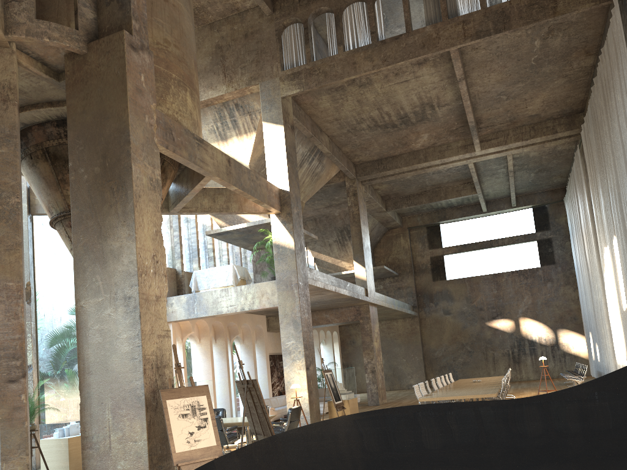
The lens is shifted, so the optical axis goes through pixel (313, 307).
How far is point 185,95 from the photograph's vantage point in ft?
34.4

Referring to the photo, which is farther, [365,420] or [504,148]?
[504,148]

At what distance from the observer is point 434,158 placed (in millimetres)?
19986

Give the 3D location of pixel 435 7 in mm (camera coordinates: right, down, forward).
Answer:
(2999, -7386, 13211)

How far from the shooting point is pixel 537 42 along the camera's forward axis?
45.3ft

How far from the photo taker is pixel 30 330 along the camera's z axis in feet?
38.8

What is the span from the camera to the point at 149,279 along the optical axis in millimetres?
7229

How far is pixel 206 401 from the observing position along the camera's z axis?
7.10 m

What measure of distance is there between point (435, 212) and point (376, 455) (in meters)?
29.3

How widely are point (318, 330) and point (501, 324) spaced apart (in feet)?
31.1

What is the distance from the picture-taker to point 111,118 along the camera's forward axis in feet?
24.2

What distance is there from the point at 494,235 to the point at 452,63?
43.3 m

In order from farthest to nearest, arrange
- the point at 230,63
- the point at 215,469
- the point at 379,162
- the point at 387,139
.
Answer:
the point at 379,162
the point at 387,139
the point at 230,63
the point at 215,469

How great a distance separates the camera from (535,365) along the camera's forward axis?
2695cm

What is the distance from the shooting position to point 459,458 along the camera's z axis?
0.90 m

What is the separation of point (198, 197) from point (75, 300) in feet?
21.5

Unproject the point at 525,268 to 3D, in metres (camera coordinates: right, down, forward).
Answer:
(21.22, -3.95, 53.97)

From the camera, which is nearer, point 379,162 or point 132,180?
point 132,180

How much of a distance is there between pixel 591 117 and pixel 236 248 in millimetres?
12509

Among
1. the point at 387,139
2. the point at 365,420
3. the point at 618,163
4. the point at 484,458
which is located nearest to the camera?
the point at 484,458

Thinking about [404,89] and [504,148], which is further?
[504,148]

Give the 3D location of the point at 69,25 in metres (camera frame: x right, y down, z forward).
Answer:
(-4.17, -4.82, 9.19)

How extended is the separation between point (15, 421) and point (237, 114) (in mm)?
11231
